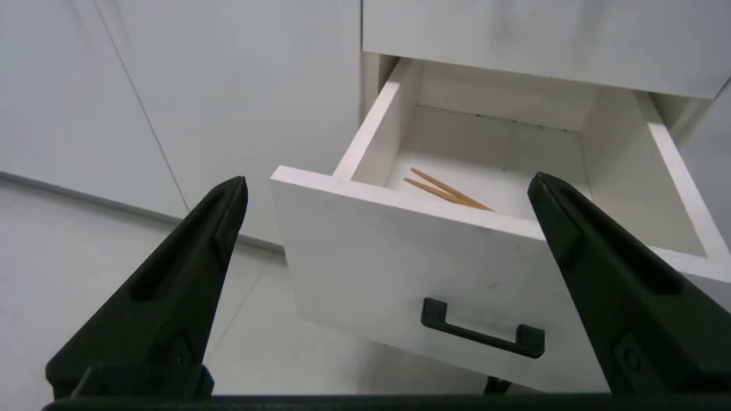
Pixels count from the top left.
From the camera, how far is the black bar handle near (480, 331)? Use inches. Roughly is fine. Spell it out.
=> fourteen inches
From the camera, how far is the surface at (249, 271)? Use inches. Roughly is fine. Spell it out.
=> thirty-two inches
From the camera, how far is the surface at (604, 96)? Use inches. Roughly is fine. Spell it out.
=> twenty-two inches
From the camera, how far is the surface at (85, 307)? Use inches. Roughly is fine. Spell it out.
=> thirty-one inches
From the camera, how far is the surface at (489, 343)? Use inches. Roughly is fine. Spell it out.
=> thirteen inches
